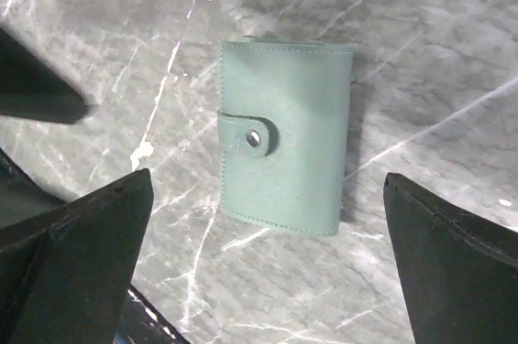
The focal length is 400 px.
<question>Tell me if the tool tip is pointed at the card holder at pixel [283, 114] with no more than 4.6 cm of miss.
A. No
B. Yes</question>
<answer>B.</answer>
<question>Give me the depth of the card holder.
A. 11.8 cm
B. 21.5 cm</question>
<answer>B.</answer>
